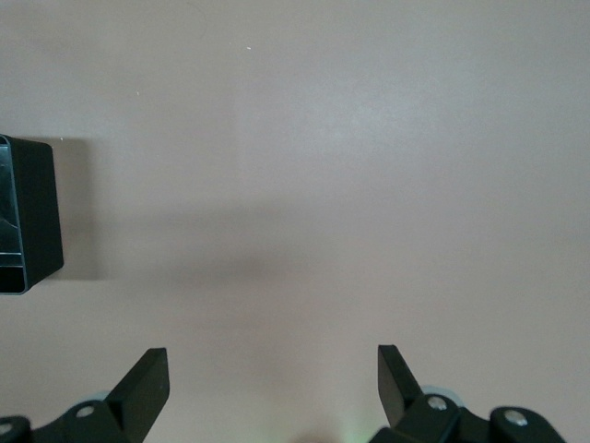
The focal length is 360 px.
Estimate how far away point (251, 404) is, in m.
0.688
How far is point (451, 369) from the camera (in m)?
0.665
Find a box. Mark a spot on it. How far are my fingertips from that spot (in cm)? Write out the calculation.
Where the fingertips would meet: pixel (273, 353), depth ≈ 16.4 cm
Box: pixel (33, 212), depth ≈ 55.5 cm
Forward = object depth - fingertip depth = 55.5 - 16.4 = 39.1 cm
Right of the fingertips ≈ -40.4 cm
Down from the fingertips ≈ -7.6 cm
Straight-line distance = √(forward² + right² + down²) = √(39.1² + (-40.4)² + (-7.6)²) = 56.7 cm
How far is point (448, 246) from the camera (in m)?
0.624
